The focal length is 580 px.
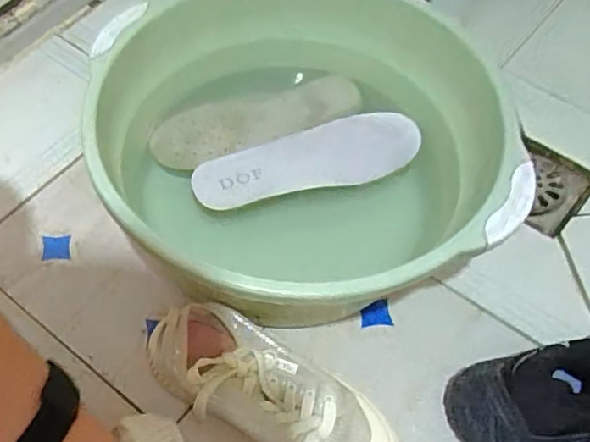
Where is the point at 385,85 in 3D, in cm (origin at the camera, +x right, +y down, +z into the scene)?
(8.5, -13.3, 66.7)

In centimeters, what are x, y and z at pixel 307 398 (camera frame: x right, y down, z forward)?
(0.9, 15.4, 48.6)

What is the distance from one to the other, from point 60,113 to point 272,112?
25.7cm

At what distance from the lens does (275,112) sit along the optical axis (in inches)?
25.27

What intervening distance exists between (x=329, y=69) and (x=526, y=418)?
403mm

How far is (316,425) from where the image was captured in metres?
0.471

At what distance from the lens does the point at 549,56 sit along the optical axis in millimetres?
828

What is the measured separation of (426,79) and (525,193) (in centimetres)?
19.2

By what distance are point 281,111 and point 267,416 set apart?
32.5 centimetres

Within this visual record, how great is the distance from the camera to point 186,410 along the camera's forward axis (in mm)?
506

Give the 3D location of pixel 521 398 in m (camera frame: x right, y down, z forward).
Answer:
(0.177, 0.146, 0.482)

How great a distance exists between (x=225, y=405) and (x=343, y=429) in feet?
0.330

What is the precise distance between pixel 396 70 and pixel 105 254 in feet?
1.156

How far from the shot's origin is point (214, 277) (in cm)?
42.7

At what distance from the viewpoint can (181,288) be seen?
1.847ft

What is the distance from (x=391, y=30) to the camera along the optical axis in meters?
0.645

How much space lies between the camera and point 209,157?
613 millimetres

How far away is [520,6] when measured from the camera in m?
0.886
